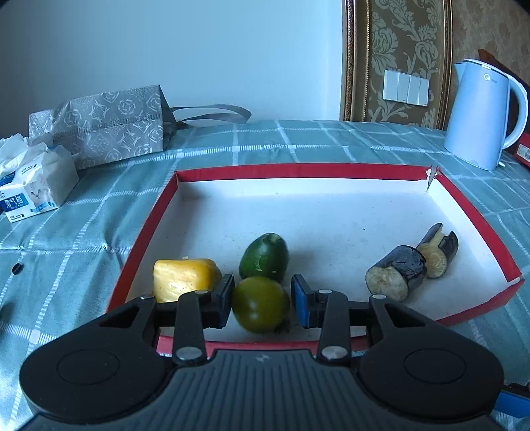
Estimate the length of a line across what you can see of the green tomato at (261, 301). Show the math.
Actual size ≈ 3.1 cm
Endpoints: (261, 276), (261, 333)
Size in pixels = 333 - 276 = 57 px
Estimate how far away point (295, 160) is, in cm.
34.7
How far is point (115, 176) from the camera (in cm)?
33.4
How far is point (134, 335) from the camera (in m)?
0.06
